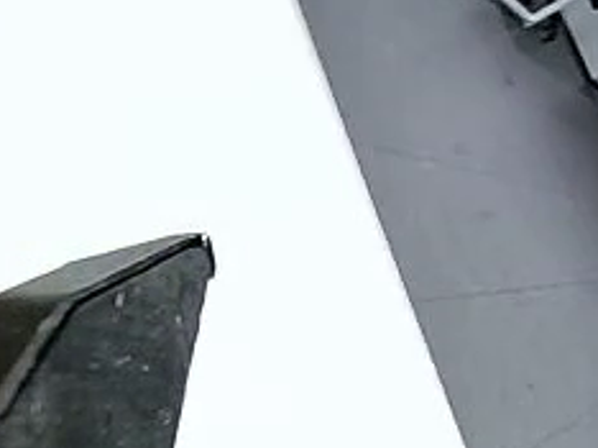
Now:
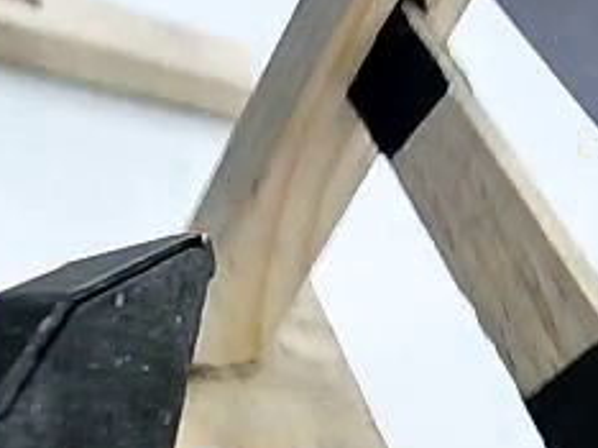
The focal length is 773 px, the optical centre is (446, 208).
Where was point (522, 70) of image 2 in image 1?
[280, 62]
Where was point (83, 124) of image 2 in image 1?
out of view
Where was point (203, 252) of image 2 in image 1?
on the gripper
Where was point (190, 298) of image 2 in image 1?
on the gripper
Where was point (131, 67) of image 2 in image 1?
out of view
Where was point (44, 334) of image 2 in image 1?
on the gripper
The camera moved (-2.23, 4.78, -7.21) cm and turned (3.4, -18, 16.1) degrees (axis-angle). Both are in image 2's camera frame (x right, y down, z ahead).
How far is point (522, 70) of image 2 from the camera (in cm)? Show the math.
Same point in image 1: (280, 62)
Lens distortion: small
Corrected for the turn = (280, 62) rotated by (-3.4, 18, -16.1) degrees = (496, 128)
Parallax in y = 128 - 70 = 58 px
Pixels from centre = 128 - 208 = -80 px
Depth = (focal length · move down - pixels from centre · move ahead) / parallax = (773 · 4.78 - (-80) · (-7.21)) / 58 = (3694.94 - 576.8) / 58 = 3118.14 / 58 = 53.8 cm
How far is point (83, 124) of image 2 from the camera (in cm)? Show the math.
Same point in image 1: out of view, so can't triangulate
Depth ≈ 30.1 cm
